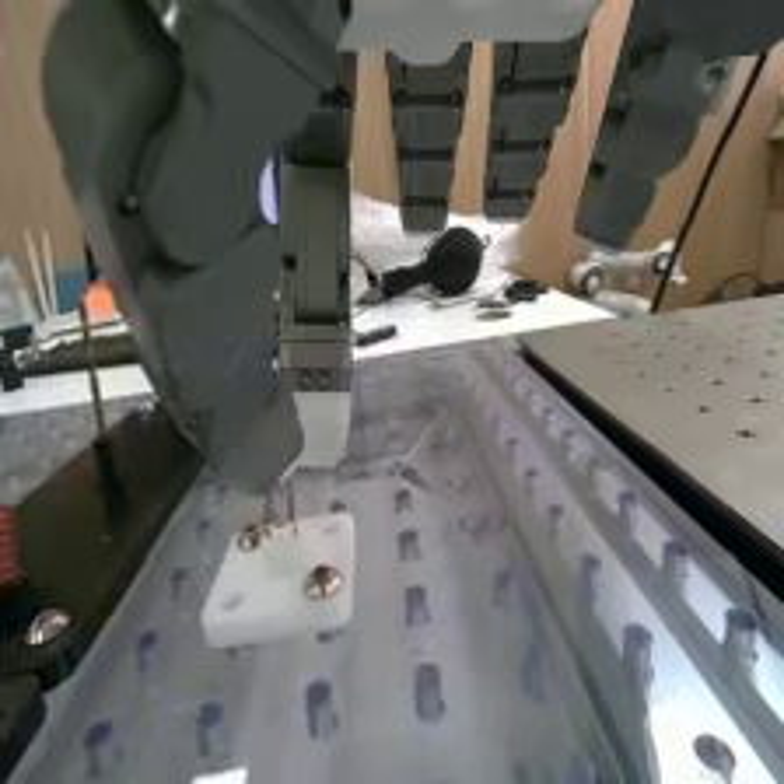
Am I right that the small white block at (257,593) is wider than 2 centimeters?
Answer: Yes.
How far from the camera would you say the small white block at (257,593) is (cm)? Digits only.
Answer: 13
